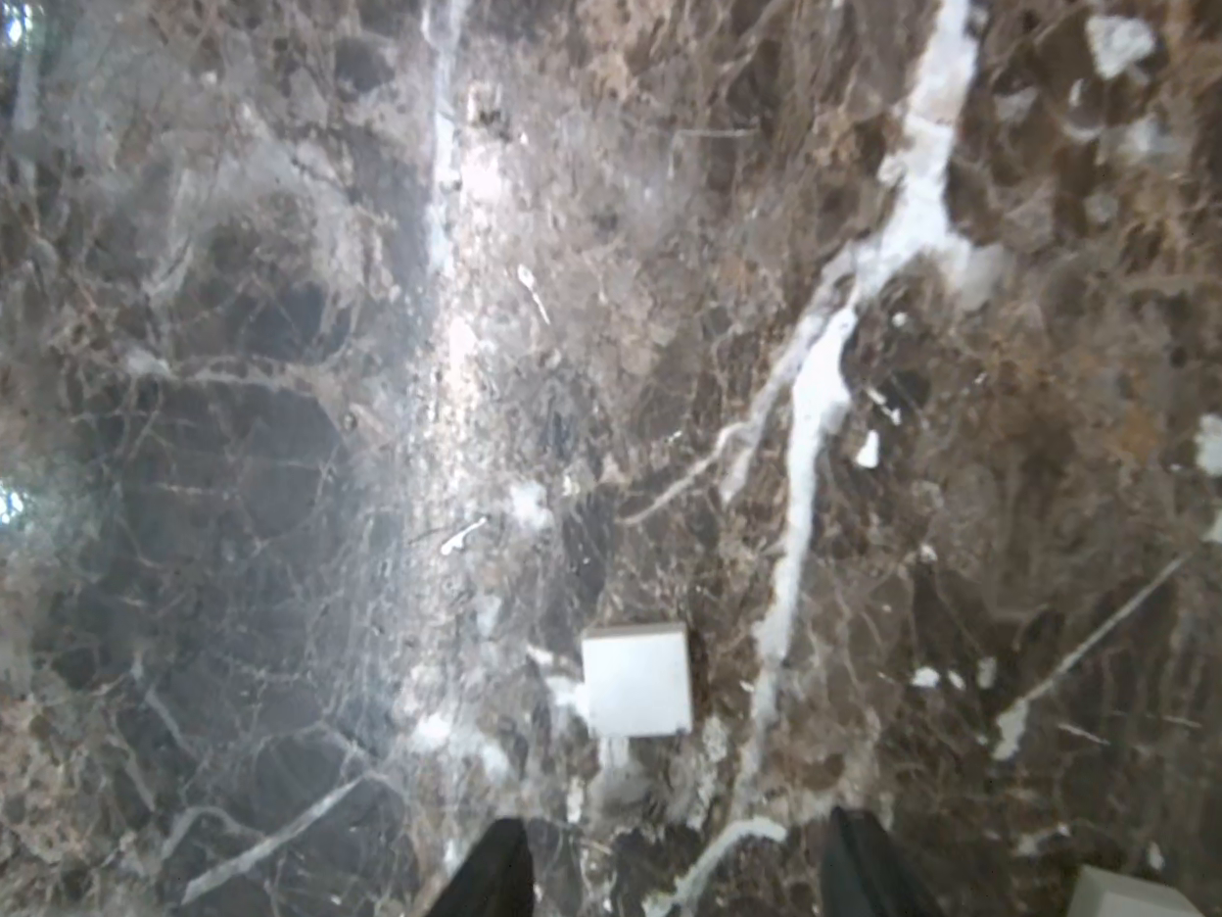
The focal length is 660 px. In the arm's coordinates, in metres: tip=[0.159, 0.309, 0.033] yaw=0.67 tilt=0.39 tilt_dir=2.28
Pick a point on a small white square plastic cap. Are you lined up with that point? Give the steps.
Small white square plastic cap: pixel (636, 682)
Going straight down, the gripper lands at: (687, 762)
Gap right in the picture ≈ -0.008 m
Gap up in the picture ≈ 0.017 m
Picture right, in the arm's axes = (cos(yaw), sin(yaw)) = (cos(0.67), sin(0.67)) = (0.784, 0.621)
Picture up, in the arm's axes = (-sin(yaw), cos(yaw)) = (-0.621, 0.784)
Move = gap right × picture right + gap up × picture up = -0.008 × (0.784, 0.621) + 0.017 × (-0.621, 0.784) = (-0.017, 0.008) m
Target = tip + move = (0.159, 0.309) + (-0.017, 0.008) = (0.142, 0.317) m
Length of the move = √((-0.017)² + 0.008²) = 0.019 m
Lined up (within 0.02 m)? 0.019 < 0.02, so yes
